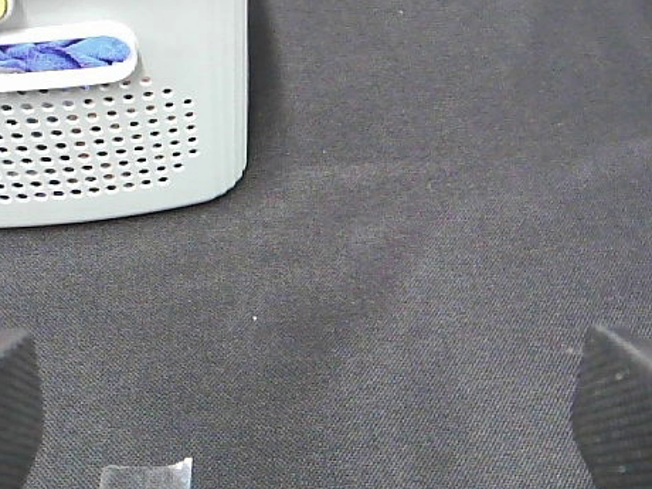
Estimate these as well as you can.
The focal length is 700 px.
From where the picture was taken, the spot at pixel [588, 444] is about 0.121 m away.
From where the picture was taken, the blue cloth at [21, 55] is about 0.403 m away.
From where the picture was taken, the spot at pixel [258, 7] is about 0.583 m away.
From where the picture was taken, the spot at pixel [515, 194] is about 0.464 m away.
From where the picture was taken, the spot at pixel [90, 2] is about 0.300 m away.
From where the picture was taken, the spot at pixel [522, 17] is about 0.590 m away.
